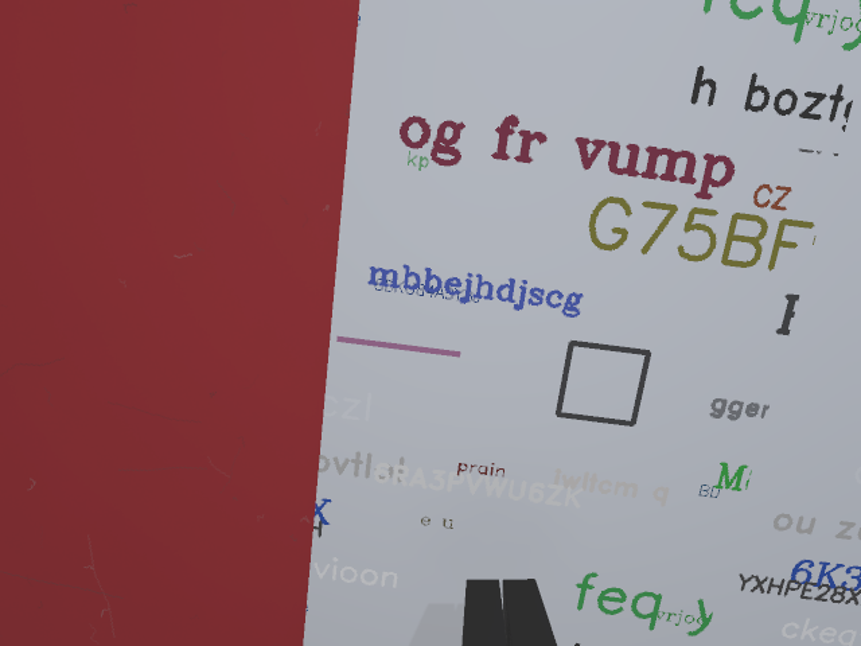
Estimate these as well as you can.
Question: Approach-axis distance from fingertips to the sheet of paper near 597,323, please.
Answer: 3.2 centimeters from the fingertips.

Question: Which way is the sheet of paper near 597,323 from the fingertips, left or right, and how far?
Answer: Close to 2.8 centimeters to the right.

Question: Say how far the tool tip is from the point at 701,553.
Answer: 7.4 centimeters, roughly.

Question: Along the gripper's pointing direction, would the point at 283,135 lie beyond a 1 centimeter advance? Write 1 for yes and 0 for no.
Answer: 1

